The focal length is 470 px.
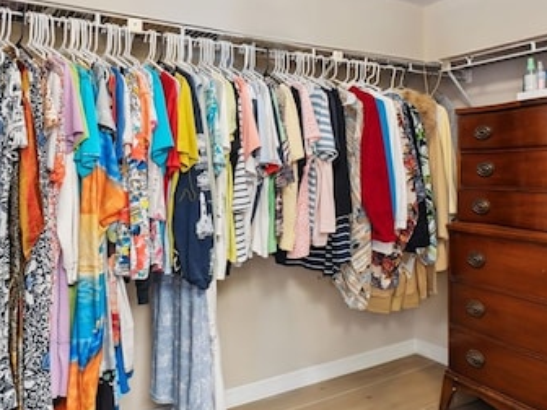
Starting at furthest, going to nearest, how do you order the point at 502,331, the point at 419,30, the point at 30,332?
the point at 419,30 → the point at 502,331 → the point at 30,332

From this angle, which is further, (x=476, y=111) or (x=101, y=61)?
(x=476, y=111)

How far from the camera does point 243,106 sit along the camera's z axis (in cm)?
181

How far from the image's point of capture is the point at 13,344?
147cm

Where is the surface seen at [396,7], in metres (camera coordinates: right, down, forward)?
(0.74, -1.20, 2.74)

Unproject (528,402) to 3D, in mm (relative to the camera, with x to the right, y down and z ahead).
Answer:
(1009, 778, 1915)

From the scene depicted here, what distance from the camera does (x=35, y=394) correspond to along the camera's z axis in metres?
1.47

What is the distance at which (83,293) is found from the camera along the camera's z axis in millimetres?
1532

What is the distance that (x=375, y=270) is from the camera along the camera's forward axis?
2.32m

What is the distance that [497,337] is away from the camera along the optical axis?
6.59 ft

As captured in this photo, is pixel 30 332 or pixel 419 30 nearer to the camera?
pixel 30 332

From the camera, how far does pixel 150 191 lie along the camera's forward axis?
5.34 ft

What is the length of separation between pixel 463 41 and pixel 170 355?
7.51 ft

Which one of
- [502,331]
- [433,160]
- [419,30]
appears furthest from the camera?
[419,30]

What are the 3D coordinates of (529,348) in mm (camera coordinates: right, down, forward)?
(1012, 563, 1895)

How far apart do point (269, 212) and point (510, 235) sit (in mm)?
990

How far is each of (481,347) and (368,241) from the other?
2.14ft

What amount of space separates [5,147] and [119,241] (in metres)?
0.45

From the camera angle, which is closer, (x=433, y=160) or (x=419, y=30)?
(x=433, y=160)

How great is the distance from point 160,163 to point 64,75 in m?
0.42

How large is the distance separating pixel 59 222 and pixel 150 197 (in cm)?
30

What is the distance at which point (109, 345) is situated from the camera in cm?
163

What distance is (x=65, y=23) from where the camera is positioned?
5.51ft
